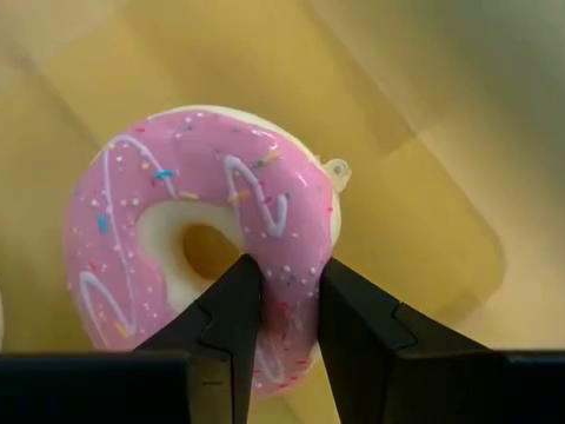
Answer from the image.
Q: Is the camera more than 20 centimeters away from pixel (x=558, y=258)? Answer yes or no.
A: No
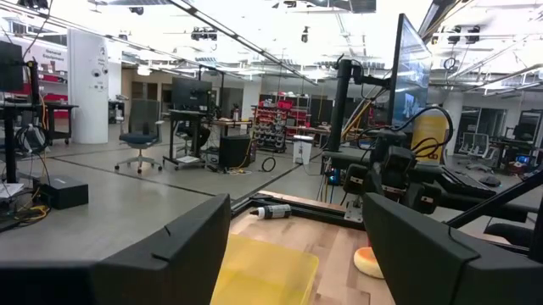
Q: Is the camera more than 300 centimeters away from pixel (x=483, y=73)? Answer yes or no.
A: Yes
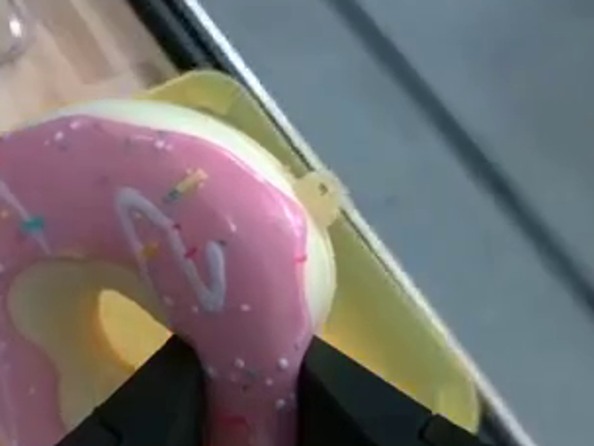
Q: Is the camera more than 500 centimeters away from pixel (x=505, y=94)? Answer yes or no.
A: No
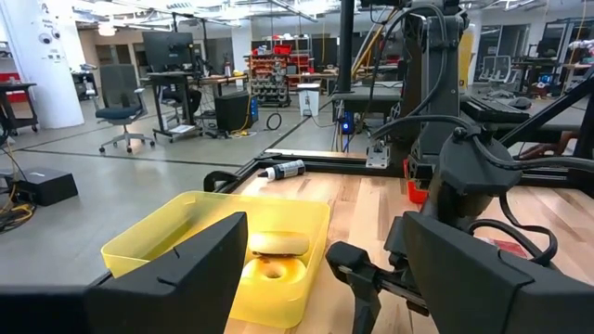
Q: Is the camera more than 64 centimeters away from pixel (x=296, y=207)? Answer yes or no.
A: No
